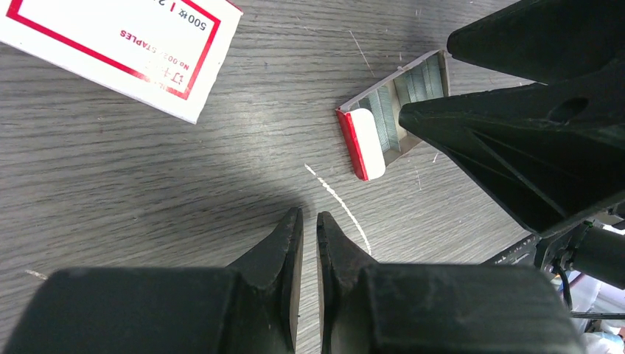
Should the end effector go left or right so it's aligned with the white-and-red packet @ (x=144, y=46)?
left
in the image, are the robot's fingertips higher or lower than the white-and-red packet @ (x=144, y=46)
lower
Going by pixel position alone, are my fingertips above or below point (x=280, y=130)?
below
